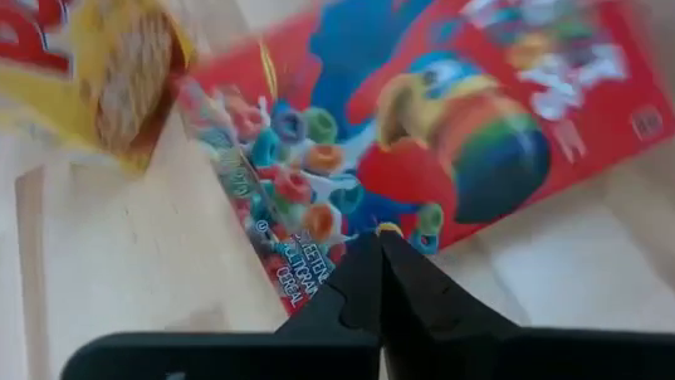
Estimate the distance from the camera to the spot at [660, 1]. Measure in inches. Round it. Answer: It's roughly 6 inches from the lens.
Estimate depth: the spot at [226, 313]. Measure in inches. Round it. Answer: 6 inches.
How much distance separates the camera from the spot at [8, 68]? Measure in inches. Round it. Answer: 5 inches.
Please report the distance between the lens and the spot at [461, 123]. Measure in inches. Round it. Answer: The depth is 5 inches.
Could you tell me how far apart the spot at [669, 156] and the spot at [106, 256] really are? Measure in inches. Round it. Answer: About 9 inches apart.
